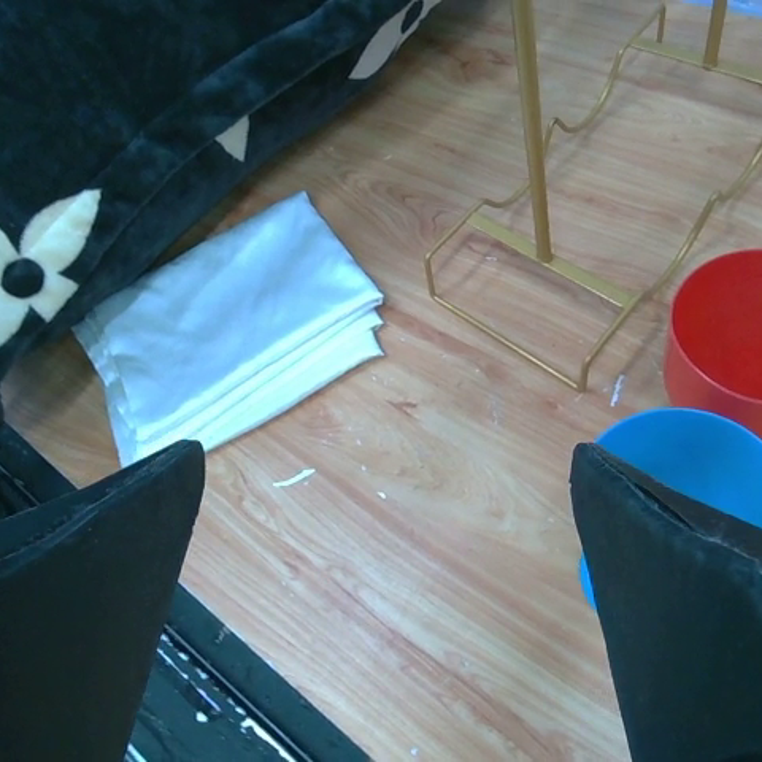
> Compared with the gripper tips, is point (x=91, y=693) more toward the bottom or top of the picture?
Point (x=91, y=693) is closer to the bottom edge than the gripper tips.
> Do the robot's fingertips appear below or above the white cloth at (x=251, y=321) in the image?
In the image, the robot's fingertips are below the white cloth at (x=251, y=321).
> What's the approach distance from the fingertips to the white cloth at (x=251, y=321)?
29.8 cm ahead.
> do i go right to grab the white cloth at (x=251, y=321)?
no
